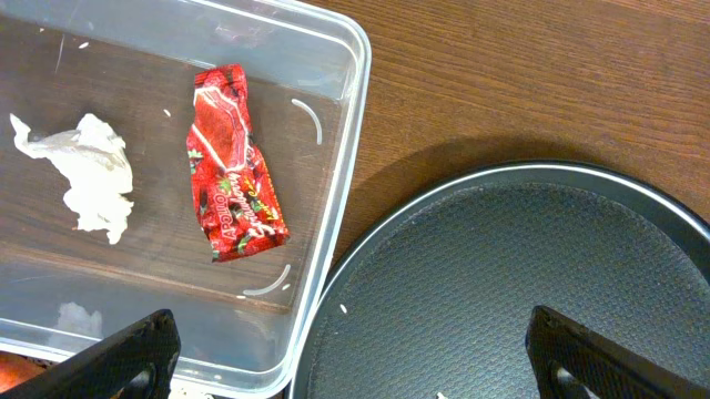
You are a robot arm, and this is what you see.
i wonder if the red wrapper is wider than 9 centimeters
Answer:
No.
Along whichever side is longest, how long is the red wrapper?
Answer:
Around 12.9 centimeters long.
